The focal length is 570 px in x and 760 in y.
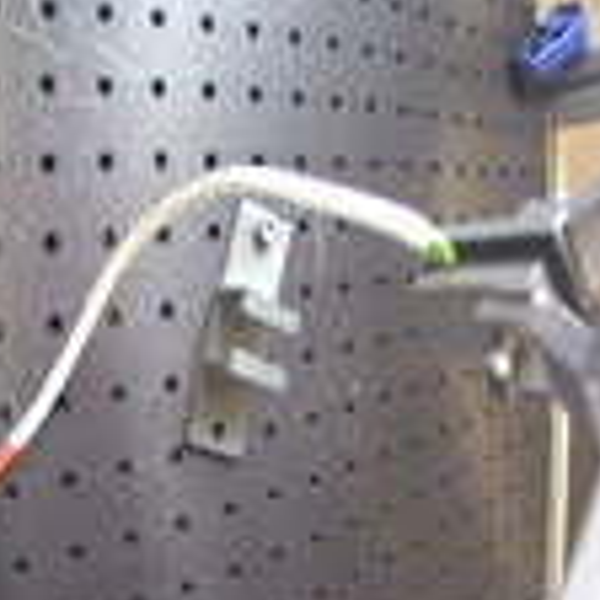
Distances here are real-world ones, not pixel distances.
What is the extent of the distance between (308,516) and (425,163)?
0.169 metres

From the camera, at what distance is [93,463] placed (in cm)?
22.3

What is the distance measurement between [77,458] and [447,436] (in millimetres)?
225

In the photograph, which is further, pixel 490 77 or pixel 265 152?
pixel 490 77

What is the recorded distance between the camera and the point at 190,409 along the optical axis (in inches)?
9.74

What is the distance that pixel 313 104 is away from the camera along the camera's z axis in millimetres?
283

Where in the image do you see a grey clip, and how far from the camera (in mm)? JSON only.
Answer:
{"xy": [254, 345], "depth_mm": 256}

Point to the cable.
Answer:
[243, 179]

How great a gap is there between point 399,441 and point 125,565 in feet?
0.537

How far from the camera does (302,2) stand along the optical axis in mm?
278

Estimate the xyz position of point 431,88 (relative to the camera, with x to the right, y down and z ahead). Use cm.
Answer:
(8.1, -9.8, 33.2)

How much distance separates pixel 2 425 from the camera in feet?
0.661

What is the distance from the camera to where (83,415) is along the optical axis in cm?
22.1

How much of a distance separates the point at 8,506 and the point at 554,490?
39.6 centimetres

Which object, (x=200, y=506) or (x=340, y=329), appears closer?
(x=200, y=506)

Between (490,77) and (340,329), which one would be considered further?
(490,77)

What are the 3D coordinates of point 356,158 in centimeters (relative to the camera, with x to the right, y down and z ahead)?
(3.0, -5.8, 29.9)

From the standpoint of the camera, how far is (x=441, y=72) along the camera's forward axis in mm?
338

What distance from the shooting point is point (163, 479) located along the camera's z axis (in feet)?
0.792
